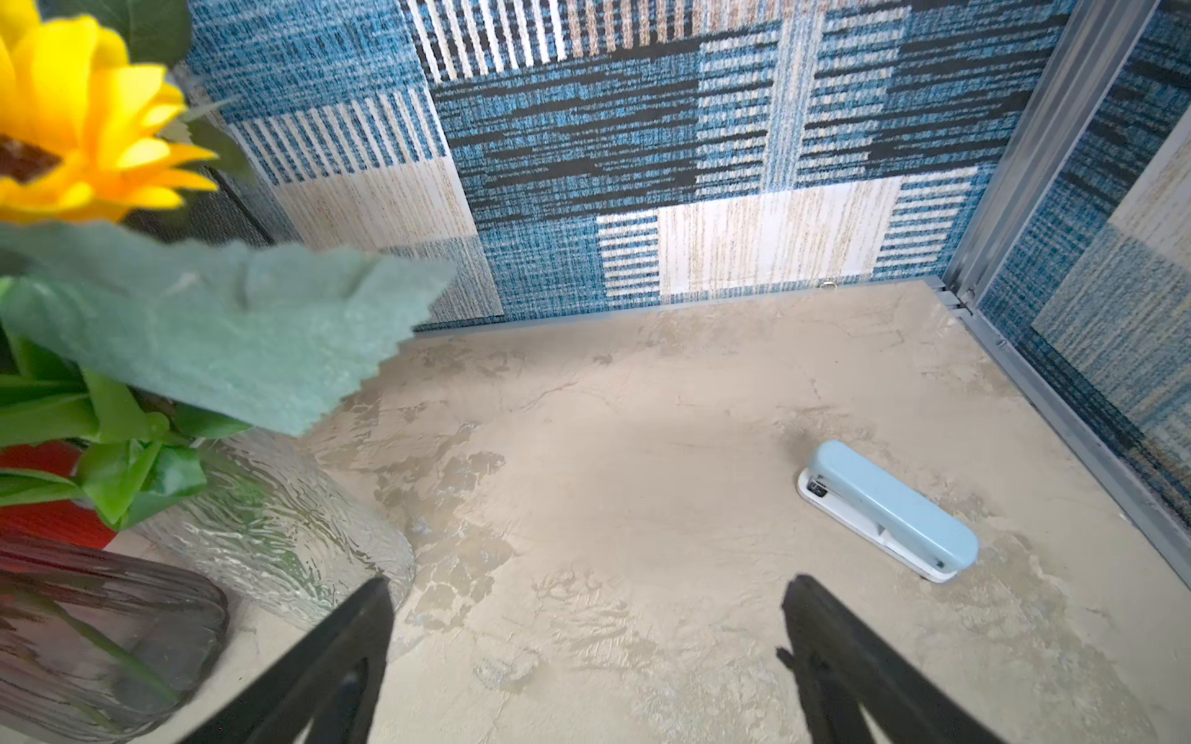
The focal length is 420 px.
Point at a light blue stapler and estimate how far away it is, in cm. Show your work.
Pixel: (878, 507)
Edge pixels: (871, 541), (907, 486)
Apparent size = sqrt((907 - 871)^2 + (541 - 486)^2) = 66 px
Physical size ≈ 4.7 cm
Distance = focal length * physical size / apparent size = 420 * 4.7 / 66 = 29.9 cm
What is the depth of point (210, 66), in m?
0.386
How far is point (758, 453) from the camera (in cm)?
36.8
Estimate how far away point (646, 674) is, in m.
0.277
